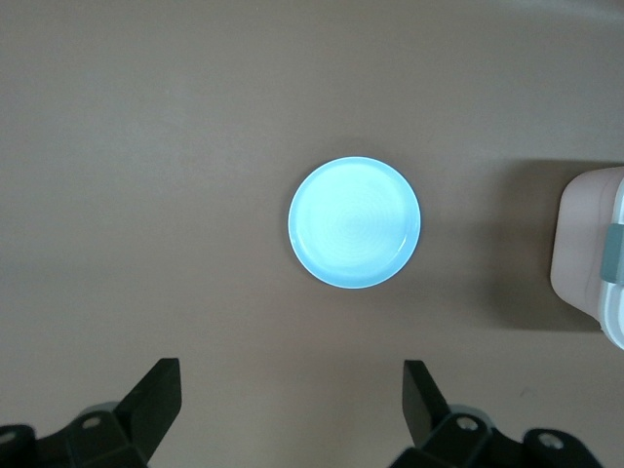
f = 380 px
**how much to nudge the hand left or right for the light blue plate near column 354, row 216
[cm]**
6.6 cm right.

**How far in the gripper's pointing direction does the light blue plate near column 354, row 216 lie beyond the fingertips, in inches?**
Approximately 15.2 in.

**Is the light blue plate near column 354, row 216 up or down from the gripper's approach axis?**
Up.

